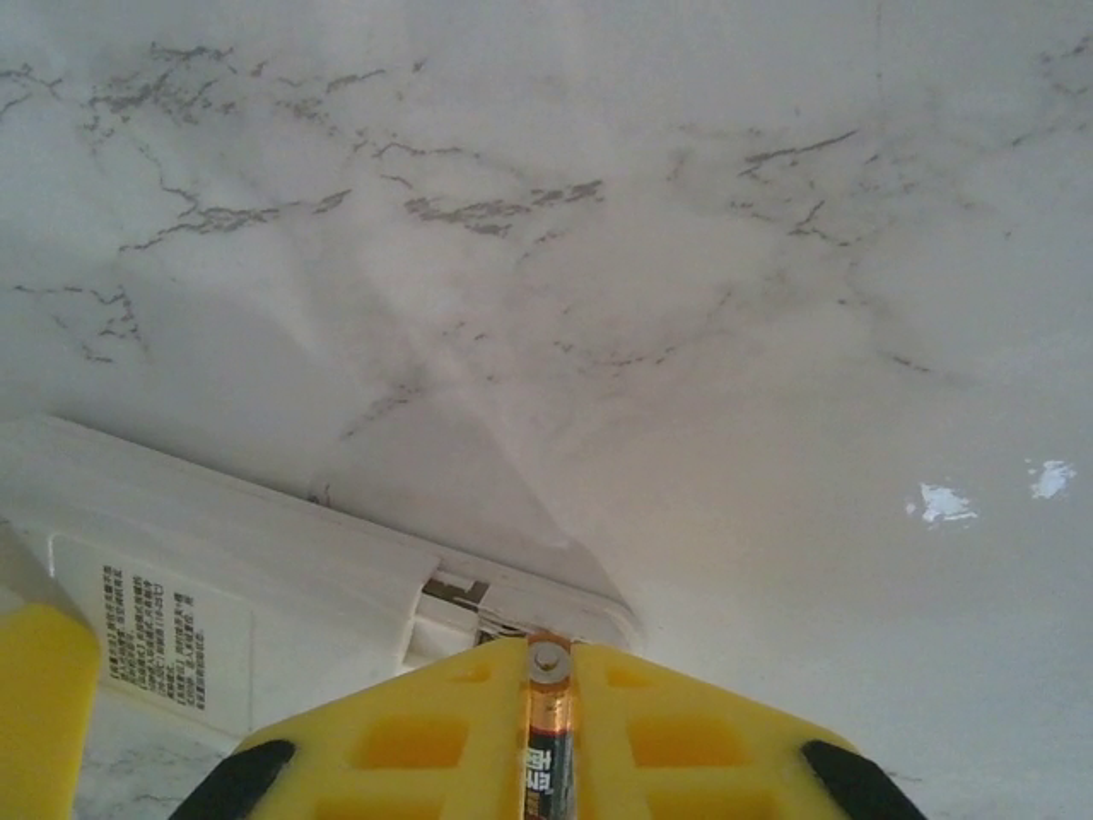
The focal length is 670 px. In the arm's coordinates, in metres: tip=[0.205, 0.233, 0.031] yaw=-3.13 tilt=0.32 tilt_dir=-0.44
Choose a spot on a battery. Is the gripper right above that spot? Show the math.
Battery: at (549, 769)
Spot straight below the gripper: (583, 604)
Gap right in the picture ≈ -0.001 m
Gap up in the picture ≈ -0.020 m
Picture right, in the arm's axes = (cos(yaw), sin(yaw)) = (cos(-3.13), sin(-3.13)) = (-1.000, -0.012)
Picture up, in the arm's axes = (-sin(yaw), cos(yaw)) = (0.012, -1.000)
Move = gap right · picture right + gap up · picture up = -0.001 · (-1.000, -0.012) + (-0.020) · (0.012, -1.000) = (0.001, 0.020) m
Goal = tip + move = (0.205, 0.233) + (0.001, 0.020) = (0.206, 0.253) m
Distance to move = √(0.001² + 0.020²) = 0.02002 m
Lined up (within 0.02 m)? 0.02002 ≥ 0.02, so no
